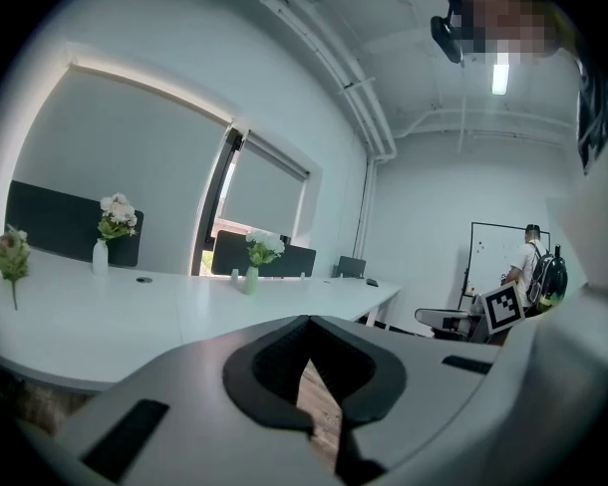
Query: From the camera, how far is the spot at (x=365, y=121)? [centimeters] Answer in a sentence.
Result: In camera coordinates, the spot at (x=365, y=121) has a depth of 159.3 centimeters.
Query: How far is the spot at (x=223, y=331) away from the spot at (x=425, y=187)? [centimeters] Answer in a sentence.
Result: As the crow flies, the spot at (x=223, y=331) to the spot at (x=425, y=187) is 272.3 centimeters.
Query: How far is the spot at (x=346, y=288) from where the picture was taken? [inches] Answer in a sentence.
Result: In this image, the depth of the spot at (x=346, y=288) is roughly 45.9 inches.
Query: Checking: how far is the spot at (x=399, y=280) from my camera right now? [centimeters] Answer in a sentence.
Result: The spot at (x=399, y=280) lies at roughly 190.8 centimeters from the camera.
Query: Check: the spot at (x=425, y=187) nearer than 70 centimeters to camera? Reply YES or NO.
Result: NO
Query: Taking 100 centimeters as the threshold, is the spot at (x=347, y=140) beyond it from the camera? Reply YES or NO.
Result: YES
